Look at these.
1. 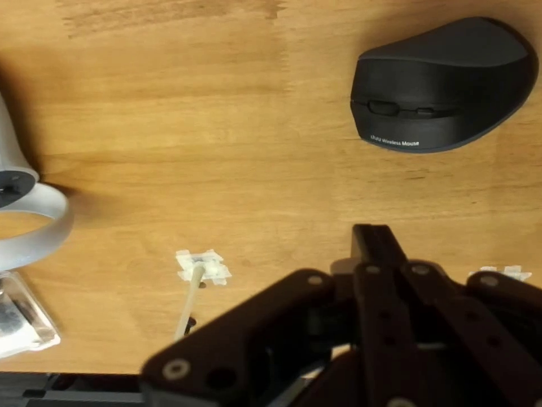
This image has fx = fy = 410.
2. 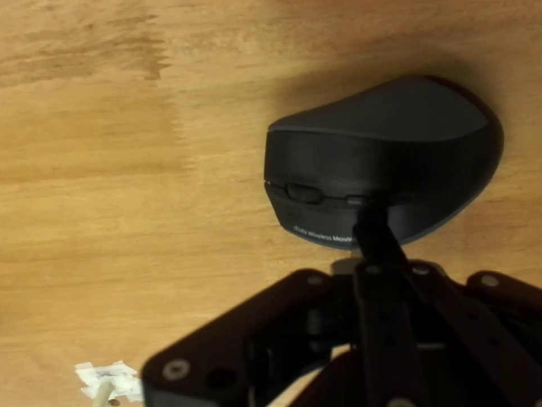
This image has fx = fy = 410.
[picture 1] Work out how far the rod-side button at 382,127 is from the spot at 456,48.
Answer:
5.5 centimetres
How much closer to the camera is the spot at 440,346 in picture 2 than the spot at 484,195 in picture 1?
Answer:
19.3 centimetres
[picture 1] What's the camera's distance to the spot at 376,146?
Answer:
27.9 centimetres
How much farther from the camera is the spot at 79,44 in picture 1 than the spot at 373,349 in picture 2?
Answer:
18.3 centimetres
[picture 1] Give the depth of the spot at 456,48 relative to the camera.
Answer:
21.4 centimetres
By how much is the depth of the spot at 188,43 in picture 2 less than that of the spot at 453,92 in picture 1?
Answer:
4.5 centimetres
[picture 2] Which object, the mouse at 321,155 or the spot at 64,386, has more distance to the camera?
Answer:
the spot at 64,386
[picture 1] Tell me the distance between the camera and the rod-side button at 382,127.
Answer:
23.9 centimetres
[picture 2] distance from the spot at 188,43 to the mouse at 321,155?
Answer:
7.2 centimetres
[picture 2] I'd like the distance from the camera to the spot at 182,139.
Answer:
19.6 centimetres
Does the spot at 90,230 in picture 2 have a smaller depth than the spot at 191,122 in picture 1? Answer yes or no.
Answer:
yes
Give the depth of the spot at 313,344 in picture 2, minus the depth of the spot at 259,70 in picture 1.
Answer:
-13.6 centimetres
